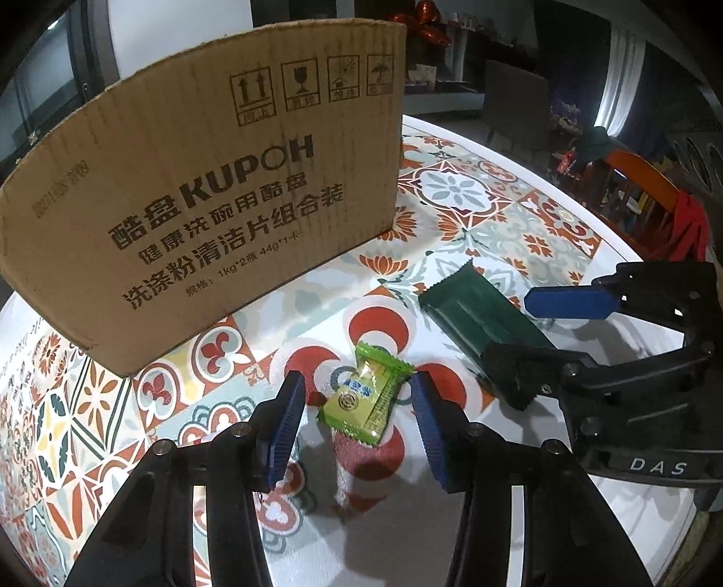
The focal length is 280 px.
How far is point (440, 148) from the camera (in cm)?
30.6
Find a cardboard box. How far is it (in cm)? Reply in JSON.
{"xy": [244, 160], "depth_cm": 10.1}
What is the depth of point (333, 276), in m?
0.184
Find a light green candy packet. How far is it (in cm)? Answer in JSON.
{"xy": [360, 406], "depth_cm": 12.6}
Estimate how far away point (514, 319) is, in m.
0.146
